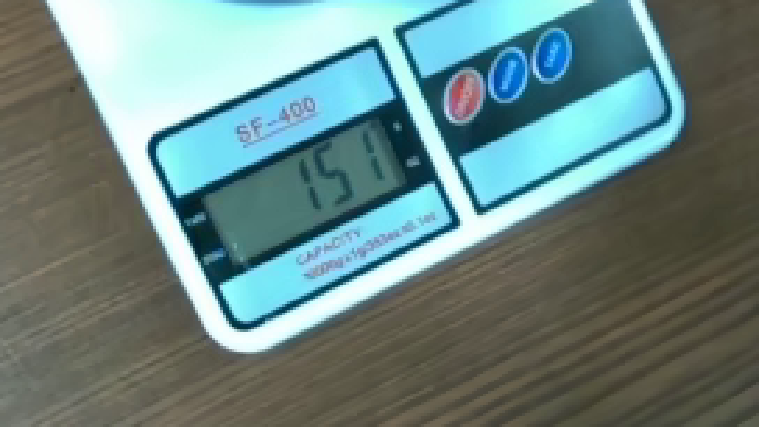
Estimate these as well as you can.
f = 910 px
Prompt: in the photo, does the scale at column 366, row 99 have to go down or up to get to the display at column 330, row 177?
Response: down

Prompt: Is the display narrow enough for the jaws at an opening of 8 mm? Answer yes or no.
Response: No

